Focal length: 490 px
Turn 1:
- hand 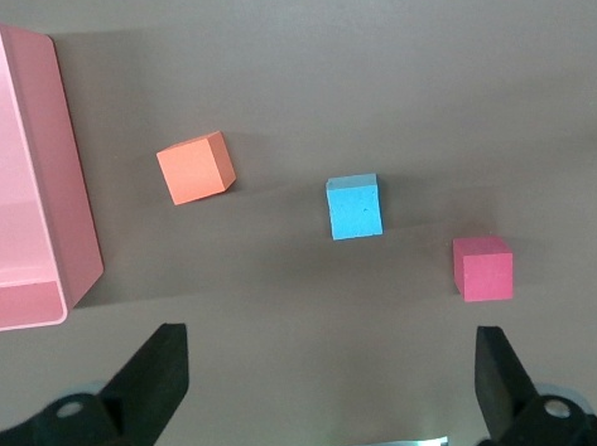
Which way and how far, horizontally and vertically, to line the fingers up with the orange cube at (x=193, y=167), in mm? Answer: left by 179, up by 14
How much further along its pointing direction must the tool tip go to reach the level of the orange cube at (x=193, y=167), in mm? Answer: 376
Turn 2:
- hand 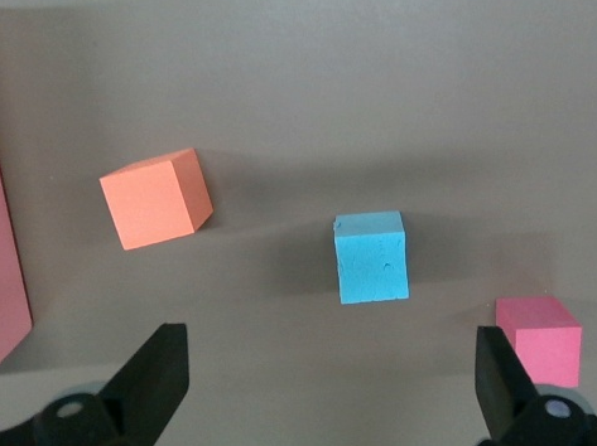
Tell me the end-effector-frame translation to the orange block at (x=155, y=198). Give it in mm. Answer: left by 156, up by 7, forward by 223
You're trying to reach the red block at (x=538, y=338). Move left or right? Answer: right
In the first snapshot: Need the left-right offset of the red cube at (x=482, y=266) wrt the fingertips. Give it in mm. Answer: right by 148
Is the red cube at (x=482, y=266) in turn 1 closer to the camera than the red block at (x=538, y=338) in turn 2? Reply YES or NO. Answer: NO
